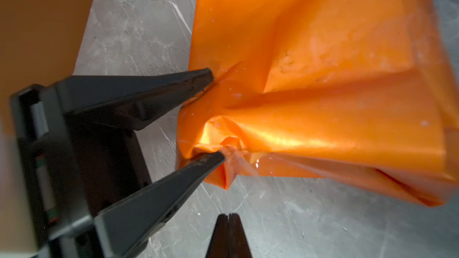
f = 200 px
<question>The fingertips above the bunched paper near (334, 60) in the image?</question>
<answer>no</answer>
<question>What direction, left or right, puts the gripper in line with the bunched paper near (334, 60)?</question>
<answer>right</answer>
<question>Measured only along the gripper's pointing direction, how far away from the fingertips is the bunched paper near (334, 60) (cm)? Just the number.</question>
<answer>2.4</answer>
